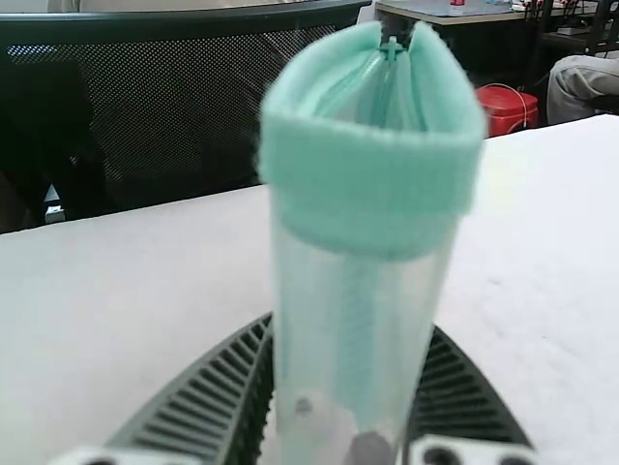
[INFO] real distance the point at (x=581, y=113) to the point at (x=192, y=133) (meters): 1.393
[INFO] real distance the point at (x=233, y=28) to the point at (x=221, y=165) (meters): 0.196
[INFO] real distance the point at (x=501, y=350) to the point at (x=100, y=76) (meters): 0.509
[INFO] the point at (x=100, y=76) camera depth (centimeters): 51.5
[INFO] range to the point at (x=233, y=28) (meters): 0.525
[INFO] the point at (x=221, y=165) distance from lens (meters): 0.654
